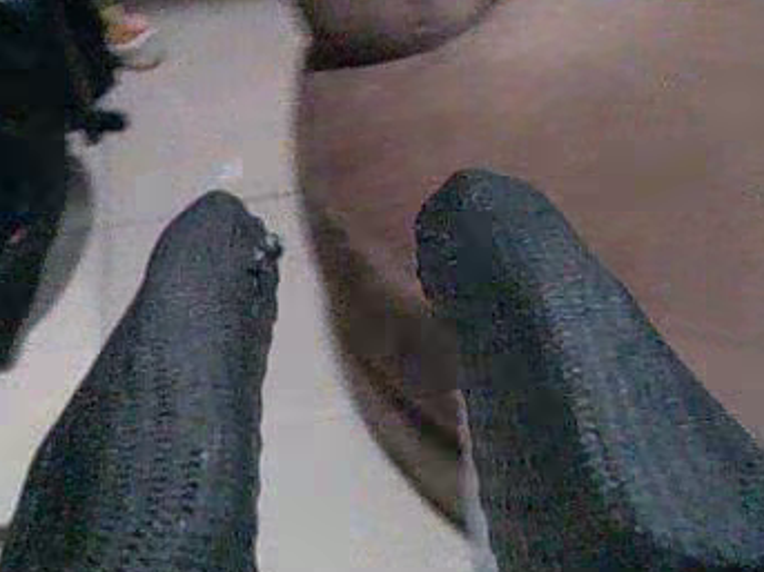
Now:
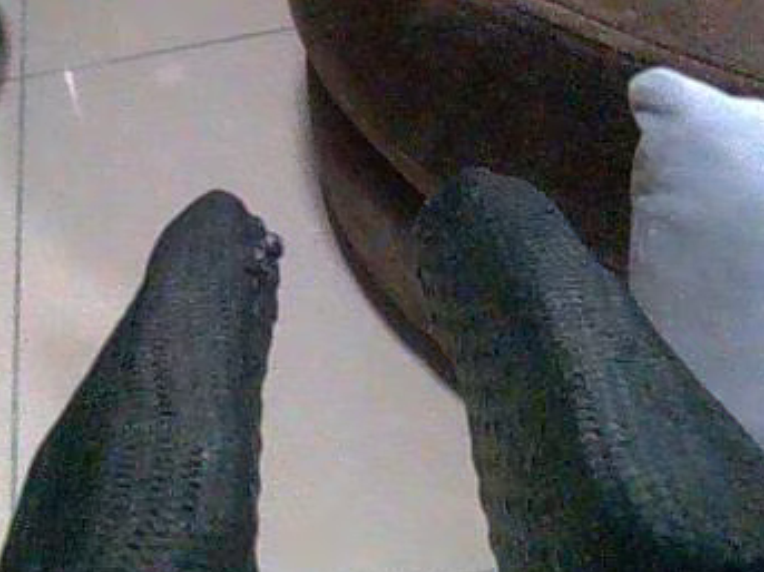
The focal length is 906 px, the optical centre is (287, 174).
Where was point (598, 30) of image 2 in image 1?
hidden
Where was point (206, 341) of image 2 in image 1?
on the gripper
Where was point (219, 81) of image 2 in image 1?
hidden
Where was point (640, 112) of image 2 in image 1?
hidden
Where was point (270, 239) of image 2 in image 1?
on the gripper
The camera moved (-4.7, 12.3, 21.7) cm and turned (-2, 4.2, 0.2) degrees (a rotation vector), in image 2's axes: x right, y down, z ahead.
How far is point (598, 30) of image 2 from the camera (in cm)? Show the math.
Match in image 1: hidden, so can't triangulate
Depth: about 33.5 cm
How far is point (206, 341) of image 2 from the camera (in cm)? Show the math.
Match in image 1: it moves with the camera, so can't triangulate
Depth: about 7.3 cm
